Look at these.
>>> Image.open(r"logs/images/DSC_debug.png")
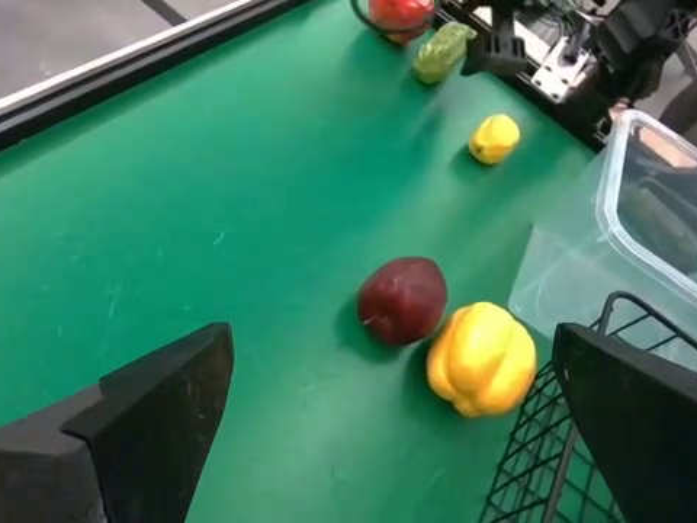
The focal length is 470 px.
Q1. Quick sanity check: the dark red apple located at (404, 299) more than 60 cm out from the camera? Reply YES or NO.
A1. NO

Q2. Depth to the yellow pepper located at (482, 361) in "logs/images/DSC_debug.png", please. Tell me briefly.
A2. Looks like 33.4 cm.

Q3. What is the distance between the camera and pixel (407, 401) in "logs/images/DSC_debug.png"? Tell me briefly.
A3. 37.3 cm, roughly.

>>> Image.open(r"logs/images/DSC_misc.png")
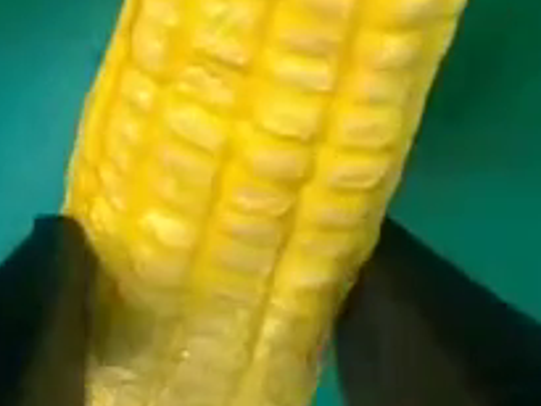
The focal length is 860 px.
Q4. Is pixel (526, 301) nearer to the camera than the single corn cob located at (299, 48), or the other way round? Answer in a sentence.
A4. The single corn cob located at (299, 48) is closer to the camera.

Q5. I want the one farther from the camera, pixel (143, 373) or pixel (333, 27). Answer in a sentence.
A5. Pixel (143, 373), it's more distant.

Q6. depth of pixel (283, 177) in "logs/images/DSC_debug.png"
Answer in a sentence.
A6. I'd say 44.5 cm.

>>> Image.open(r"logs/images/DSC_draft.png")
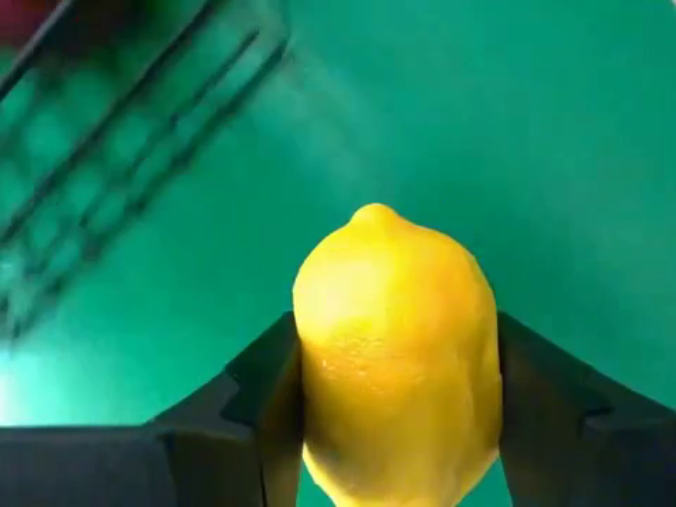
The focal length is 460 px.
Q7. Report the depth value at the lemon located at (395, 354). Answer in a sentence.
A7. The camera is 8.1 cm from the lemon located at (395, 354).

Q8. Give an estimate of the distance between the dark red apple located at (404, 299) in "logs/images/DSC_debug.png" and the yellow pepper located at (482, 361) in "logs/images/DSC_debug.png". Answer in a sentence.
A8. The distance is about 7.1 cm.

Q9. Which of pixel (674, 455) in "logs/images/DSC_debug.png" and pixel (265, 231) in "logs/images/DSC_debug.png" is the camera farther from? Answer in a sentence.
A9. Pixel (265, 231) in "logs/images/DSC_debug.png" is farther.

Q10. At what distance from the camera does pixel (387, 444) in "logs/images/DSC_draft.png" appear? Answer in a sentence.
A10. The depth is 8.2 cm.

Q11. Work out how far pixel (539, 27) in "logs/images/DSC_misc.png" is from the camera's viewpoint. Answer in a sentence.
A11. Its depth is about 10.4 cm.

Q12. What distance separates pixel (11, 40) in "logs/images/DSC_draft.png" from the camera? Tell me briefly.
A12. Close to 17.7 cm.

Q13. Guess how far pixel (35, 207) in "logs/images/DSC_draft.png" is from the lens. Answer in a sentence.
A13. It's roughly 18.2 cm from the lens.

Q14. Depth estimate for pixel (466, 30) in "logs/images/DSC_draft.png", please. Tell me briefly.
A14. Looks like 14.7 cm.

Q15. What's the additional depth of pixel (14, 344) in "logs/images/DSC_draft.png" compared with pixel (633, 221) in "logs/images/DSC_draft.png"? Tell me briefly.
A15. by 4.7 cm

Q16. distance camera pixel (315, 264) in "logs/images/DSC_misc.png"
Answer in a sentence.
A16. Its depth is about 9.5 cm.

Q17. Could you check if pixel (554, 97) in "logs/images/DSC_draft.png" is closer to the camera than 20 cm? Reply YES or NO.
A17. YES

